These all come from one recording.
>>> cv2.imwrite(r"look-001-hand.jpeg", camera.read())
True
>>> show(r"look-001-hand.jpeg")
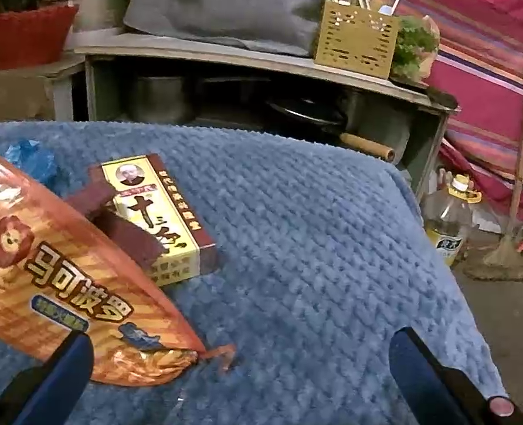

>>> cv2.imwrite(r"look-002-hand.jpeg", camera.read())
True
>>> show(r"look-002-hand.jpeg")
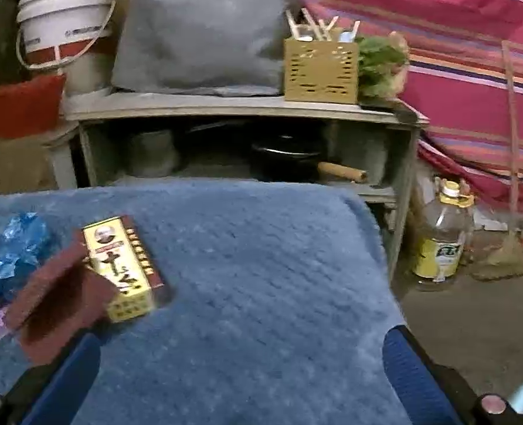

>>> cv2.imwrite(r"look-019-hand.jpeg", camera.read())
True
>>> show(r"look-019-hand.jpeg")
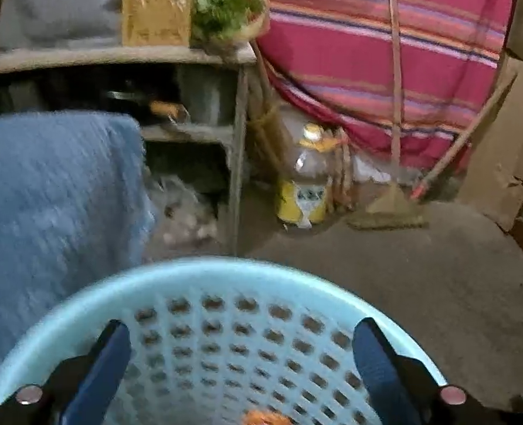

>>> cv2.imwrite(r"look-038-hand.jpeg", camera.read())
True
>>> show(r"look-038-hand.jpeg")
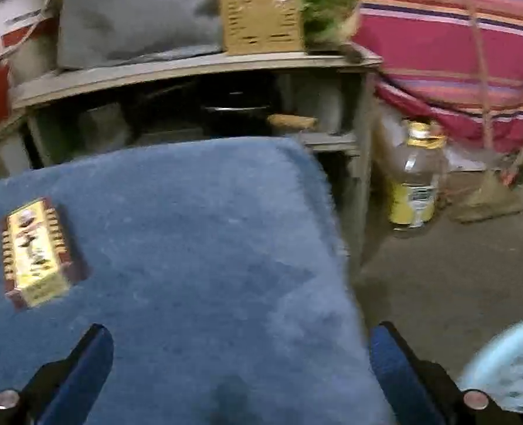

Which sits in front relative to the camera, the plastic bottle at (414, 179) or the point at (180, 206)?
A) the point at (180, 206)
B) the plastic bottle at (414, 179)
A
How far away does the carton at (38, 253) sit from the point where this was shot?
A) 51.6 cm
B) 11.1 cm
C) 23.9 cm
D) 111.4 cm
C
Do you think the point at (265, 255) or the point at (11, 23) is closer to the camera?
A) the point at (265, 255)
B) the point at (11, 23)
A
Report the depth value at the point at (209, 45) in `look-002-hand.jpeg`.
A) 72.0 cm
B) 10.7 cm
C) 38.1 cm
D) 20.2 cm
A
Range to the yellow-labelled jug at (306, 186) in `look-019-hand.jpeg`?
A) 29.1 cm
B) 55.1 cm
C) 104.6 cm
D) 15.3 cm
C
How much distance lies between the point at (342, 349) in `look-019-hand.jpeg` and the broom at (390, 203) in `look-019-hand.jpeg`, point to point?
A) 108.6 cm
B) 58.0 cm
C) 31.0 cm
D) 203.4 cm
A
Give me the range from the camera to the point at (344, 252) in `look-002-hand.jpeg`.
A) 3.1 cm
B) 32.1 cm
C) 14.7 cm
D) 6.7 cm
B
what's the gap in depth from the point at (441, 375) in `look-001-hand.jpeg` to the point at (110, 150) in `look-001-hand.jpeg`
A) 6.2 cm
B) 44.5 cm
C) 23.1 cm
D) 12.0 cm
C
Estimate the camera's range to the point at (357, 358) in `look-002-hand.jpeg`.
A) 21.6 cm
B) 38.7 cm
A
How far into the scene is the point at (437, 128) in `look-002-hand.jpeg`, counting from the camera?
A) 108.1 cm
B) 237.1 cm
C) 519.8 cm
A
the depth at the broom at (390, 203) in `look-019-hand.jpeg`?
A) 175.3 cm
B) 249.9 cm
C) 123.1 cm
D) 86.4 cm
C
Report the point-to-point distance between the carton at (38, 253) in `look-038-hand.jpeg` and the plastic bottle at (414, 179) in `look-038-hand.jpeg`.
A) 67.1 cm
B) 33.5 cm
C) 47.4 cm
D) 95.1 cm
D
